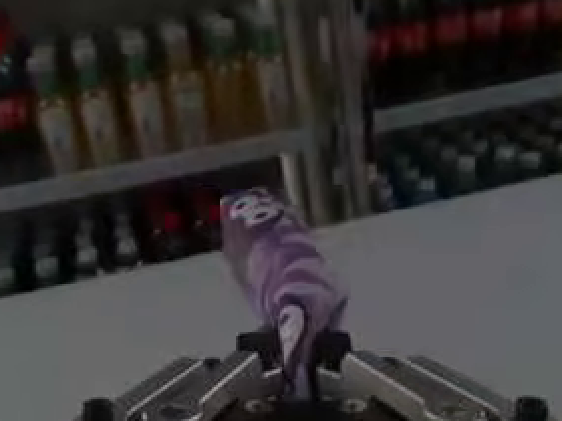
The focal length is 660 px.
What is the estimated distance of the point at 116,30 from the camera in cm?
110.0

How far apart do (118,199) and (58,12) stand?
39.0cm

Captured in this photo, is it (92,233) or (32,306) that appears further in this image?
(92,233)

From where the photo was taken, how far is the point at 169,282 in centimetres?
54.1

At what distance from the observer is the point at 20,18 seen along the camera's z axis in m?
1.250

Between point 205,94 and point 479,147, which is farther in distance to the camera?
point 479,147

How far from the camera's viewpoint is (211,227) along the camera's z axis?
114.4 centimetres

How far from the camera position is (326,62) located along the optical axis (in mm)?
1002

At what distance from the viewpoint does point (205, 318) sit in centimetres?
48.8

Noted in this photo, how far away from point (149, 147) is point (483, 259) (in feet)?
2.239

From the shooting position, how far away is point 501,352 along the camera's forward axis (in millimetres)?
419

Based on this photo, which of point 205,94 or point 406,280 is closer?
point 406,280

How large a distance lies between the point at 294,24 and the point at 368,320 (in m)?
0.716

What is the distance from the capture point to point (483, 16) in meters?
1.148

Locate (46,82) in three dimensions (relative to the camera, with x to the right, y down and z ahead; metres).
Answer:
(-0.368, -0.201, 1.004)

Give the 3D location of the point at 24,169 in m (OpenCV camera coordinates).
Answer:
(-0.416, -0.066, 1.041)

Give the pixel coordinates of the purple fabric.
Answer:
(284, 269)

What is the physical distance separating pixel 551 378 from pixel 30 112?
2.870 ft
